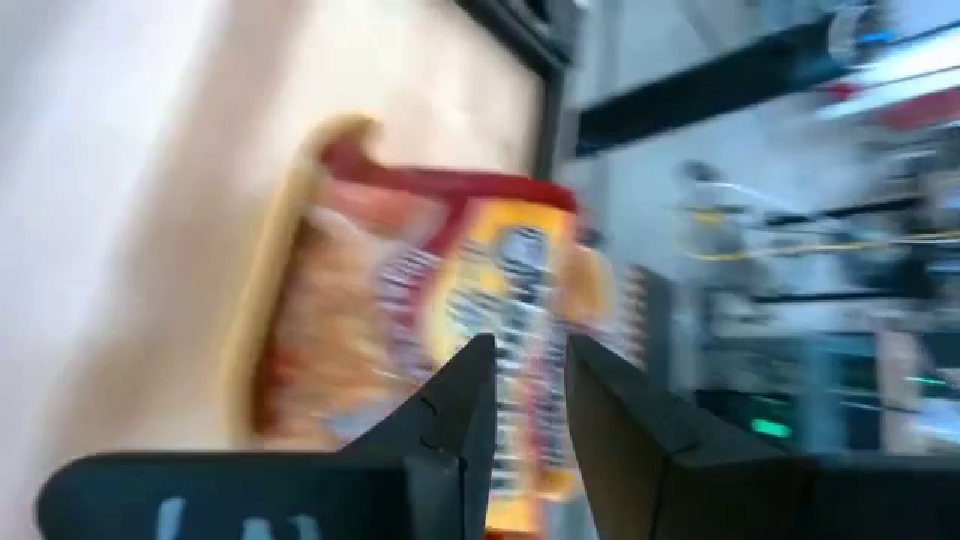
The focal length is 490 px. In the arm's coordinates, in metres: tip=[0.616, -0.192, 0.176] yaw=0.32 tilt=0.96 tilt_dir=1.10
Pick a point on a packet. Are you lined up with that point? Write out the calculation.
Packet: pixel (431, 255)
Where the gripper would land, going straight down: (357, 368)
Gap right in the picture ≈ 0.022 m
Gap up in the picture ≈ 0.041 m
Picture right, in the arm's axes = (cos(yaw), sin(yaw)) = (cos(0.32), sin(0.32)) = (0.949, 0.315)
Picture up, in the arm's axes = (-sin(yaw), cos(yaw)) = (-0.315, 0.949)
Move = gap right * picture right + gap up * picture up = 0.022 * (0.949, 0.315) + 0.041 * (-0.315, 0.949) = (0.008, 0.046) m
New position = tip + move = (0.616, -0.192) + (0.008, 0.046) = (0.624, -0.146) m
Distance to move = sqrt(0.008^2 + 0.046^2) = 0.047 m
Lined up (within 0.02 m)? 0.047 >= 0.02, so no
